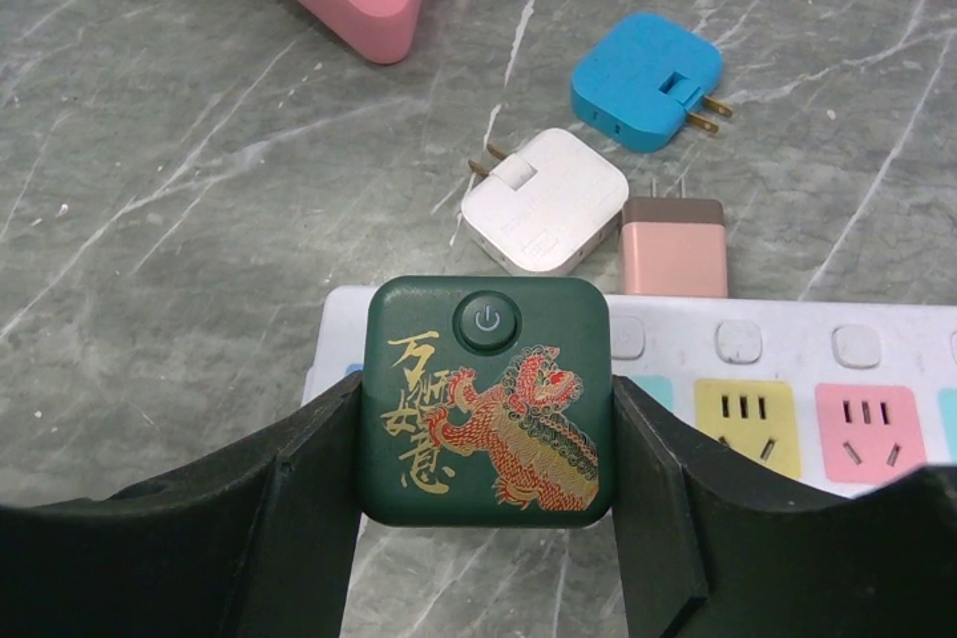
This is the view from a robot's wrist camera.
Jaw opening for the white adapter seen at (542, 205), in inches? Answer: 2.6 in
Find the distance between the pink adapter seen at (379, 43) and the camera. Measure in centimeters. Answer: 28.9 cm
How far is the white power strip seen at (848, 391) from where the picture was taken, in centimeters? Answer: 20.0 cm
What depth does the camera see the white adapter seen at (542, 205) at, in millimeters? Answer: 250 mm
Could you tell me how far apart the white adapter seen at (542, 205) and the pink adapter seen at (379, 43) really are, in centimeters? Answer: 12.6 cm
